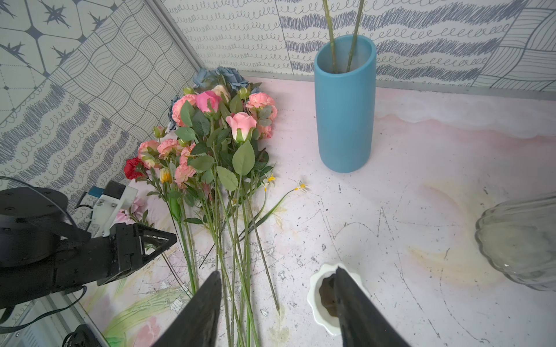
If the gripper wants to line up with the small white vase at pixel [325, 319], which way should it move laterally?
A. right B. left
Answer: A. right
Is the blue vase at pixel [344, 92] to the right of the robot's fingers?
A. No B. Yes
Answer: B. Yes
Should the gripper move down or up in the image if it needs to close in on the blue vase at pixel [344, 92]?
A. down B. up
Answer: B. up
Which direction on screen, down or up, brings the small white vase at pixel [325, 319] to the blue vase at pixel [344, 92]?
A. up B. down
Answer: A. up
